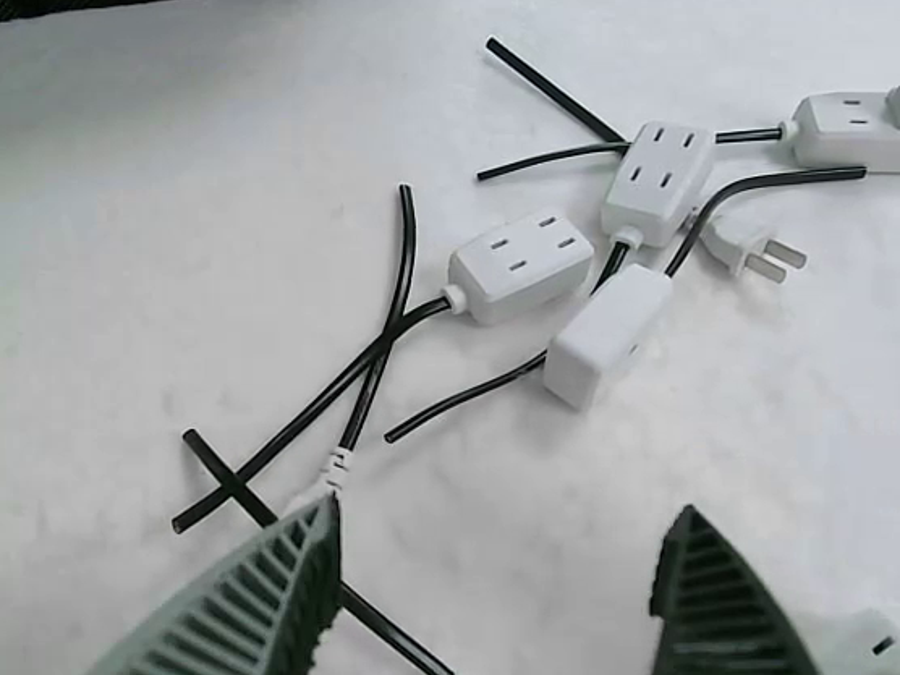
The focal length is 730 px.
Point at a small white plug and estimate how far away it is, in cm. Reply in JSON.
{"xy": [740, 241], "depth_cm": 24.7}
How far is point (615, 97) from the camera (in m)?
0.30
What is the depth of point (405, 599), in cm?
20.5
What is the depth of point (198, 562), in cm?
21.1
